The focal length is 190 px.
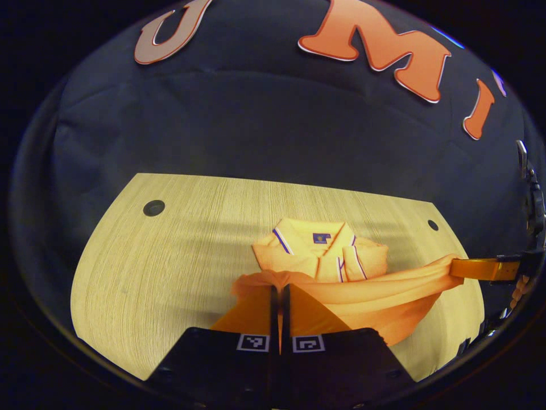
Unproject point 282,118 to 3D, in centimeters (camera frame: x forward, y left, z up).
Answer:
(37.4, -2.1, 22.6)

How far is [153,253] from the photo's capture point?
28.3cm

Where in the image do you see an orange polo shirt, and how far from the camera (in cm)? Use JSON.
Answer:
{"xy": [326, 256], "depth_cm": 32.8}

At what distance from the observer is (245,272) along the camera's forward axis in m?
0.292

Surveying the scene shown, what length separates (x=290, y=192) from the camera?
1.644ft

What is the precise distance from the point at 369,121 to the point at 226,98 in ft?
1.077

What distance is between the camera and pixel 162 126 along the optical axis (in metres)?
0.372

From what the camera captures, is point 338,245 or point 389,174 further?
point 389,174

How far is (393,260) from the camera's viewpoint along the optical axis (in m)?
0.334

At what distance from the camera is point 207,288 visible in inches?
10.02

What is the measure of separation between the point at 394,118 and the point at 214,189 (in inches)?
19.84

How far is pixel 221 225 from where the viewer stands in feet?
1.238

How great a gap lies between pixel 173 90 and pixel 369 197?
0.660 metres

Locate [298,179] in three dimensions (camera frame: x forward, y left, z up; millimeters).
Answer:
(519, -73, 85)

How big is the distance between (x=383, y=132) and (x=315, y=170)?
0.221 m

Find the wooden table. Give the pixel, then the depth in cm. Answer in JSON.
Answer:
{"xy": [172, 256], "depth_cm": 29.0}

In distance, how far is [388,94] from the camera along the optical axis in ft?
0.831

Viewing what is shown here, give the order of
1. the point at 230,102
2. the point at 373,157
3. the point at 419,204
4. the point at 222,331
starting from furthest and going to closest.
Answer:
1. the point at 419,204
2. the point at 373,157
3. the point at 230,102
4. the point at 222,331

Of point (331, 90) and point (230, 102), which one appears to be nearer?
point (331, 90)
